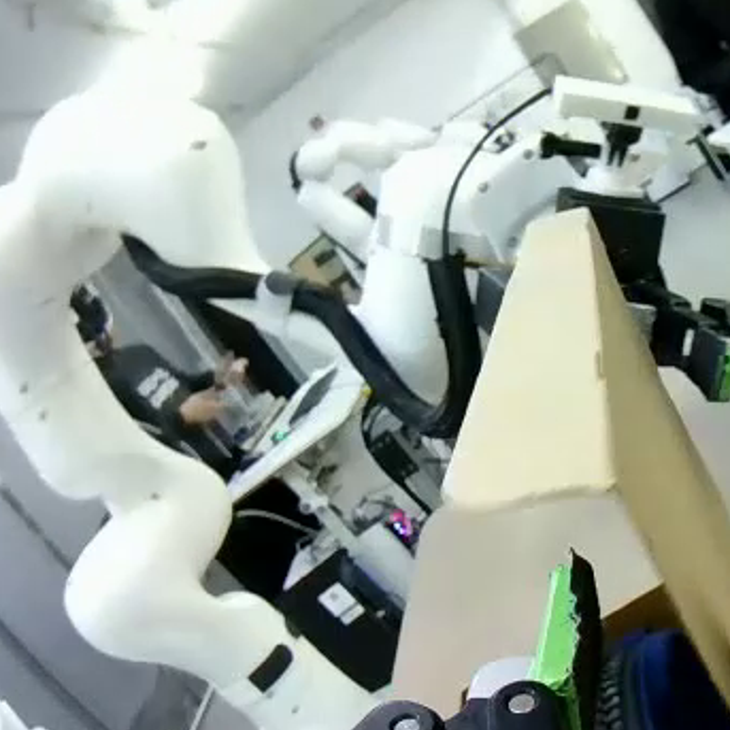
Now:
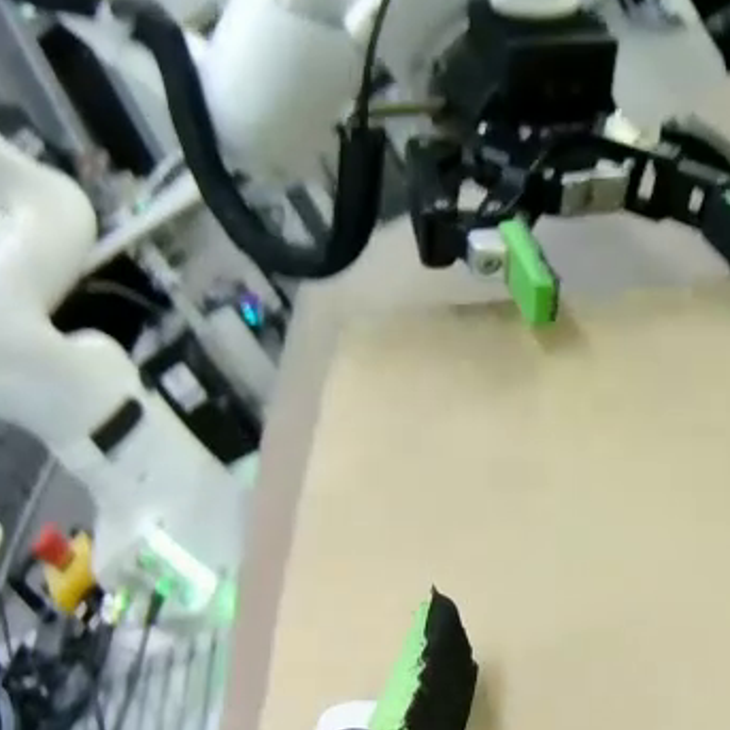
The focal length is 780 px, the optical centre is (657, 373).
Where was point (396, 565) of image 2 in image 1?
out of view
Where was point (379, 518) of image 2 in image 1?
out of view
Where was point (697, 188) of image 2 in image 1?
moved
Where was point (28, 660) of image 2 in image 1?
out of view
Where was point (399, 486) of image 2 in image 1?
out of view
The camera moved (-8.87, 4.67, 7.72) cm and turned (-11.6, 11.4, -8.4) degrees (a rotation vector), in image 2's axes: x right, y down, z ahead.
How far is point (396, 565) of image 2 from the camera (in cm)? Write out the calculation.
Same point in image 1: out of view, so can't triangulate
Depth ≈ 19.6 cm
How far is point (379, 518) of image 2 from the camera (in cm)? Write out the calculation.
Same point in image 1: out of view, so can't triangulate
Depth ≈ 21.3 cm
